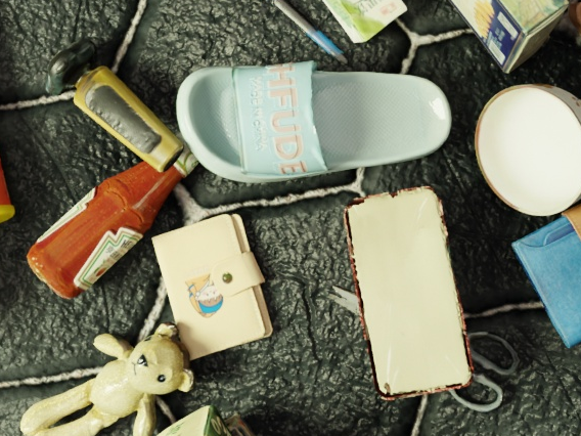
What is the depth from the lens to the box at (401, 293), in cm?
79.4
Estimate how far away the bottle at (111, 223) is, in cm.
83.6
